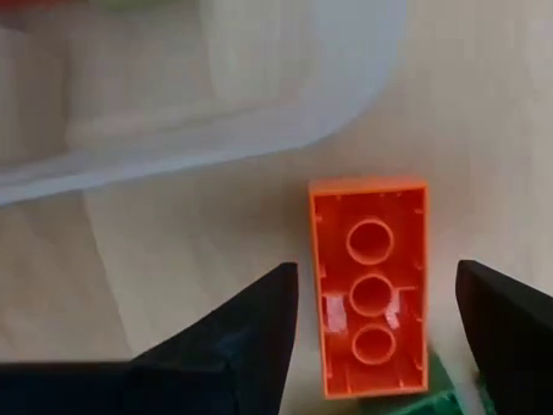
Q: To push the green brick at (418, 414) aside, should the gripper travel along the right or left part of the frame?
A: right
Q: Which thirds line could the green brick at (418, 414) reach without crossing the centre of the frame: left or right?
A: right
